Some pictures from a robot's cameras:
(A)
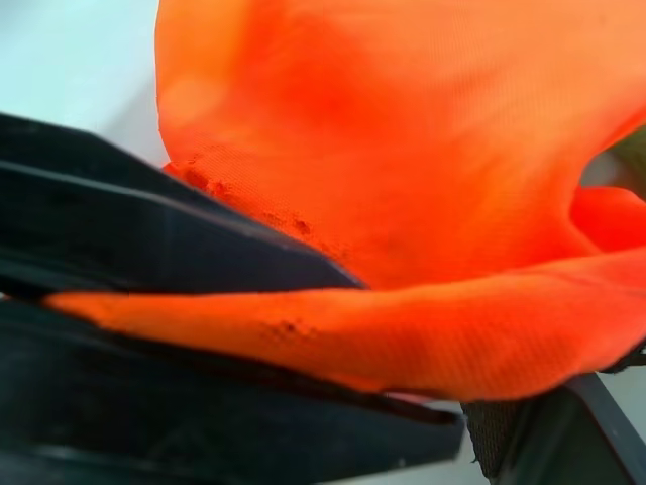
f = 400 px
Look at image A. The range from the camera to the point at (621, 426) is 2 inches.
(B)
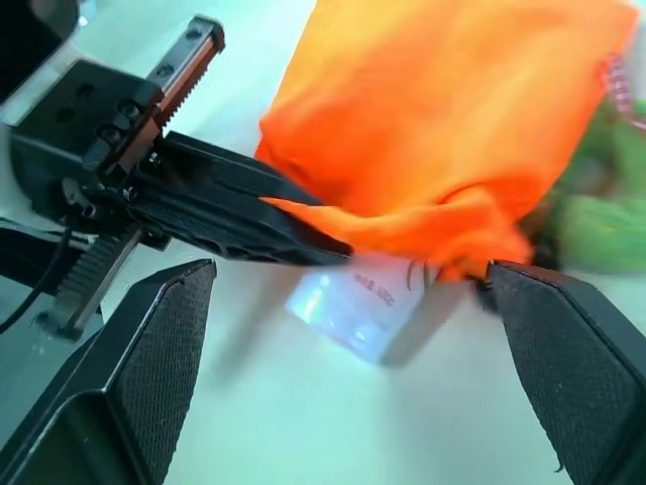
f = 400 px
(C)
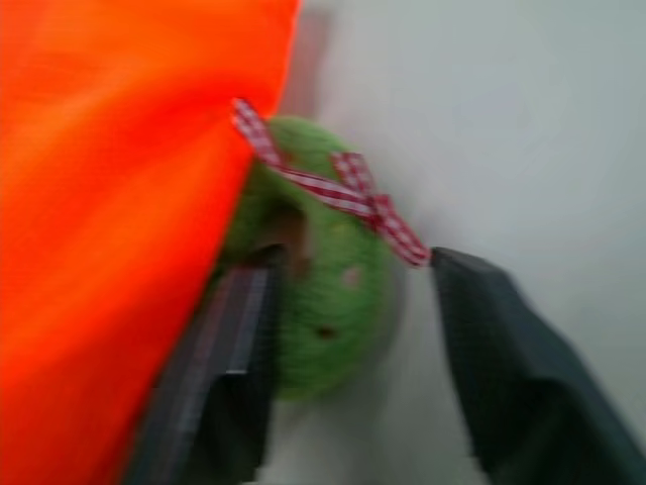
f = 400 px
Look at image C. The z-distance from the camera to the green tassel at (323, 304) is 4 inches.
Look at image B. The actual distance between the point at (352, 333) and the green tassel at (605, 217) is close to 4 inches.
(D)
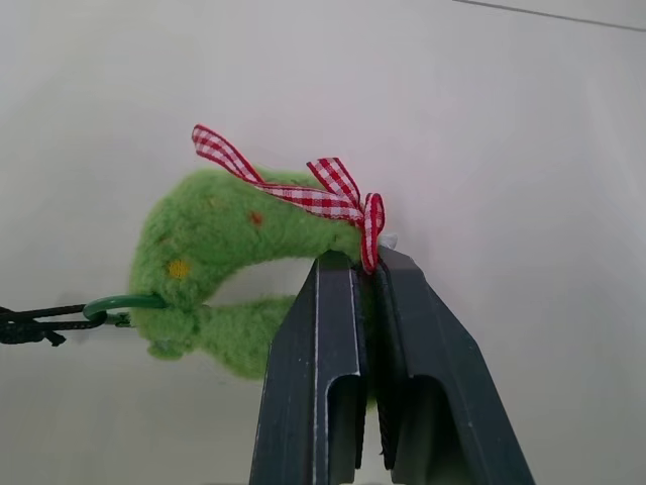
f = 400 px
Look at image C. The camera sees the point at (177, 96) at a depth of 4 inches.
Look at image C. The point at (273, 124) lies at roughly 4 inches from the camera.
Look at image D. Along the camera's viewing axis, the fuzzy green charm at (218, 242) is 4 inches out.
